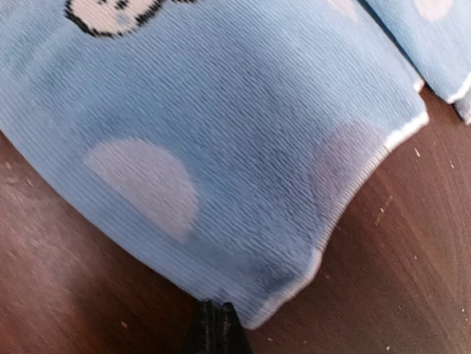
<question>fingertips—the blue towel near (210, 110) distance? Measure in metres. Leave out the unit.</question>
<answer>0.073</answer>
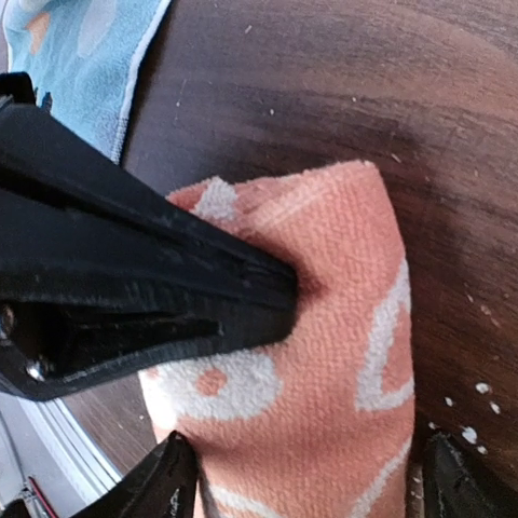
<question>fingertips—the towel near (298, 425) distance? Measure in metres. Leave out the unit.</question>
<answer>0.028</answer>
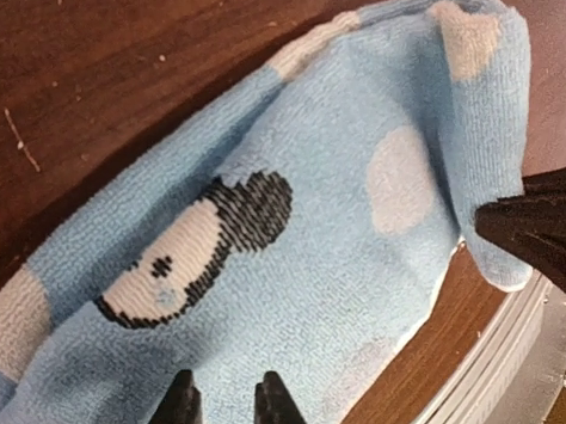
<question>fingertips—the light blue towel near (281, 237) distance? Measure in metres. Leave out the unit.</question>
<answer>0.046</answer>
